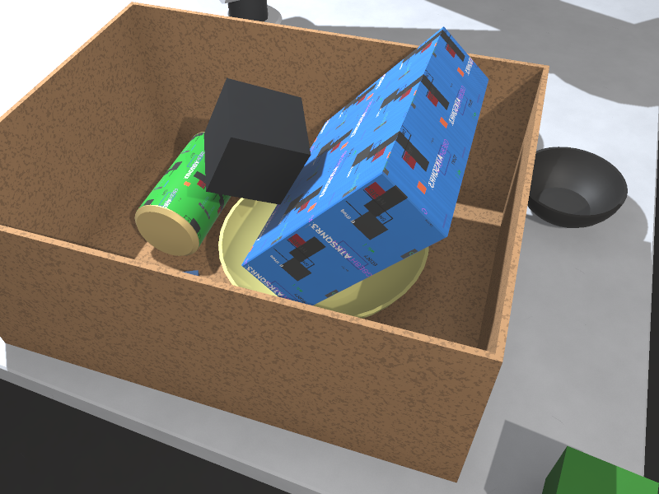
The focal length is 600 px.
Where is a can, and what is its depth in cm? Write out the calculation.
Position in the image: (180, 204)
Opposite edges: (162, 177), (216, 217)
Apparent size = √((216 − 162)² + (217 − 177)²) = 67 px
True size ≈ 6.3 cm
Depth = focal length × true size / apparent size = 600 × 6.3 / 67 = 56.4 cm
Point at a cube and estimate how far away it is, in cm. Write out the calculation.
Position in the image: (254, 142)
Opposite edges: (243, 197), (271, 90)
Apparent size = √((271 − 243)² + (197 − 90)²) = 111 px
True size ≈ 8.6 cm
Depth = focal length × true size / apparent size = 600 × 8.6 / 111 = 46.5 cm
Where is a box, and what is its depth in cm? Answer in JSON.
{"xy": [376, 178], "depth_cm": 35.7}
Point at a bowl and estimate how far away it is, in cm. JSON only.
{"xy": [575, 188], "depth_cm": 64.6}
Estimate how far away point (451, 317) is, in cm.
54.1
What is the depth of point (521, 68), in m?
0.513
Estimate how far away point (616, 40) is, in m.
0.858
